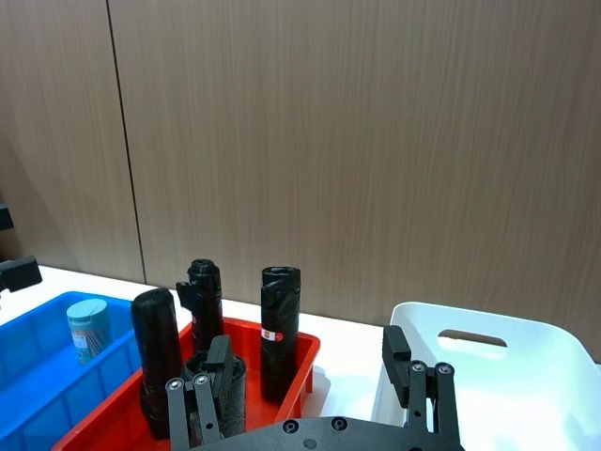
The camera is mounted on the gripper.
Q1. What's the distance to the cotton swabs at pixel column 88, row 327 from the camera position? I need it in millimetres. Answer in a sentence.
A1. Looking through the camera, the cotton swabs at pixel column 88, row 327 is about 487 millimetres away.

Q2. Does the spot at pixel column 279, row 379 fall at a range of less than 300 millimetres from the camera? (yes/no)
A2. No

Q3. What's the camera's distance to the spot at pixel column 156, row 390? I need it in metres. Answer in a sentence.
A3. The spot at pixel column 156, row 390 appears at a camera distance of 0.379 metres.

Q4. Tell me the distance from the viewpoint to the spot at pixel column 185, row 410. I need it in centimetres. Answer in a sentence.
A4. In this image, the depth of the spot at pixel column 185, row 410 is roughly 12.5 centimetres.

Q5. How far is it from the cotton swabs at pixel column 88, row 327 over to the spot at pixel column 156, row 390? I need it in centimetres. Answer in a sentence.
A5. The vector from the cotton swabs at pixel column 88, row 327 to the spot at pixel column 156, row 390 has a length of 17.4 centimetres.

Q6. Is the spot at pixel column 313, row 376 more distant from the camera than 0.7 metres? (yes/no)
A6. No

